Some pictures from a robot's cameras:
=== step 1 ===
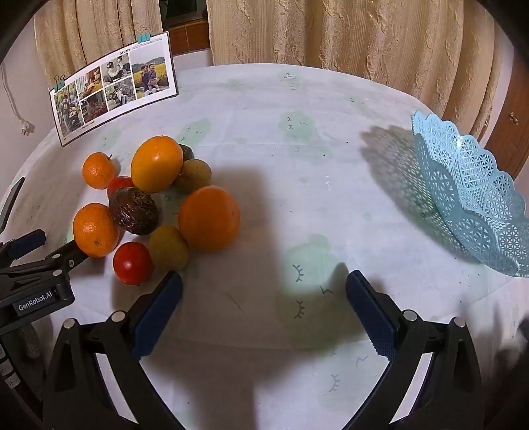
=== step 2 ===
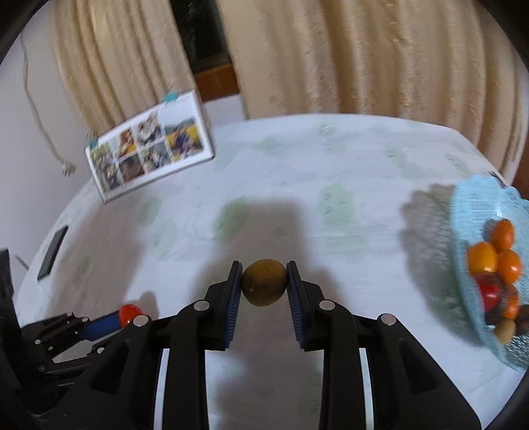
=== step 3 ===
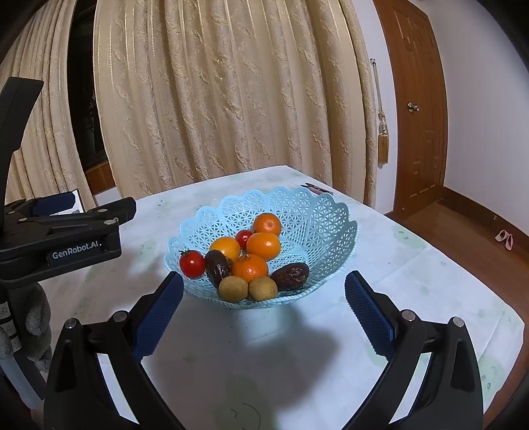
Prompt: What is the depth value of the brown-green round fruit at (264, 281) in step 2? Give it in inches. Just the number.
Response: 4.2

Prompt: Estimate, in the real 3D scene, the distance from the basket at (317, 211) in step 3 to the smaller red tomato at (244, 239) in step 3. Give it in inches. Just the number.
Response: 4.1

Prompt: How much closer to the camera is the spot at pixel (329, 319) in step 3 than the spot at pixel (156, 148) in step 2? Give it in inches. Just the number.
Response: 7.3

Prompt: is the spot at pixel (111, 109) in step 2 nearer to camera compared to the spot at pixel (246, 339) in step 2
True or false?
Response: false

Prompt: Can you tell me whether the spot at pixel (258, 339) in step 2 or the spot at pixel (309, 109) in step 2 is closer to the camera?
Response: spot at pixel (258, 339) in step 2

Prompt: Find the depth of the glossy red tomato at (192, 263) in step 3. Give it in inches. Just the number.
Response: 7.4

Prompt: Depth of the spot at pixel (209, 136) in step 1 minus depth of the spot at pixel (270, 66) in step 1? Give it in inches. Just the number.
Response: -5.5

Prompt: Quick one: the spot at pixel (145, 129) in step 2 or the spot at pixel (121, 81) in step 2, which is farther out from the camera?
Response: spot at pixel (121, 81) in step 2

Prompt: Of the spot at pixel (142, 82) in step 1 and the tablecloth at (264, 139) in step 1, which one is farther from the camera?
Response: spot at pixel (142, 82) in step 1

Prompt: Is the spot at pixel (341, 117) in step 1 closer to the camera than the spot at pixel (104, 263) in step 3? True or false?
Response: true

